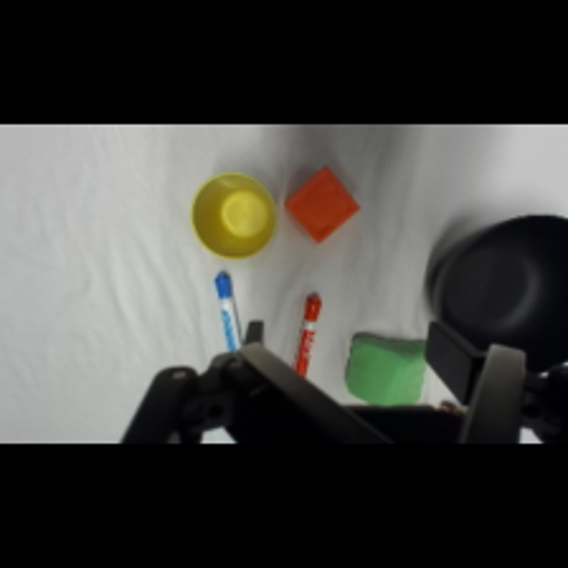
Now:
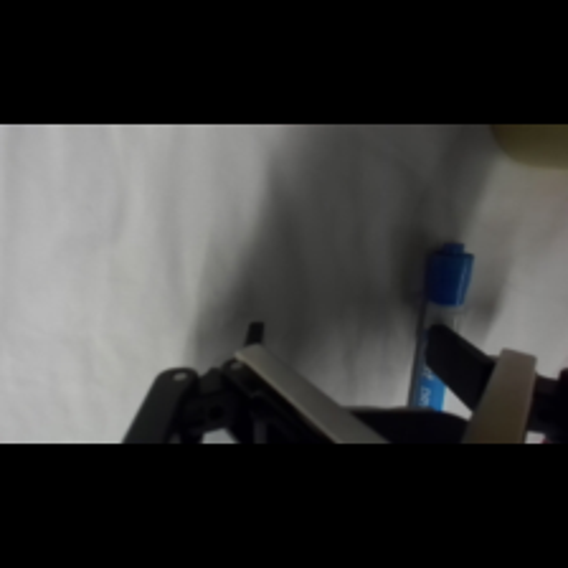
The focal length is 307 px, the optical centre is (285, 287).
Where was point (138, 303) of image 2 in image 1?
[103, 313]
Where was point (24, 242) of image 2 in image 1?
[54, 295]
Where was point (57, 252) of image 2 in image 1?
[68, 297]
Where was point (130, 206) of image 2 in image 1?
[94, 275]
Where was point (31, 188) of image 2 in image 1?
[55, 274]
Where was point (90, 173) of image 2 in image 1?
[76, 265]
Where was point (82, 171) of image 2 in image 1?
[73, 264]
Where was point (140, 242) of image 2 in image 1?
[100, 288]
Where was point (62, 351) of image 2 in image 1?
[75, 339]
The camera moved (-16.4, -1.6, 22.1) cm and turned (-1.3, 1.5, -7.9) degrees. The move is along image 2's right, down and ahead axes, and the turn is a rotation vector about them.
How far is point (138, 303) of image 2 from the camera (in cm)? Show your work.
Match in image 1: (103, 313)
Lens distortion: small
Corrected for the turn = (103, 313) rotated by (1.3, -1.5, 7.9) degrees = (91, 280)
Disparity in x = 91 − 138 = -47 px
Pixels from centre = 91 − 285 = -194 px
Depth = (focal length × move right − pixels from centre × move ahead) ÷ disparity = (307 × (-16.4) − (-194) × 22.1) ÷ (-47) = (-5034.8 − (-4287.4)) ÷ (-47) = -747.4 ÷ (-47) = 15.9 cm
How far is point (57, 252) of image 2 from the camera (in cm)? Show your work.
Match in image 1: (68, 297)
Lens distortion: small
Corrected for the turn = (68, 297) rotated by (1.3, -1.5, 7.9) degrees = (57, 259)
Disparity in y = 259 − 252 = 7 px, too small to triangulate
Depth ≈ 15.8 cm
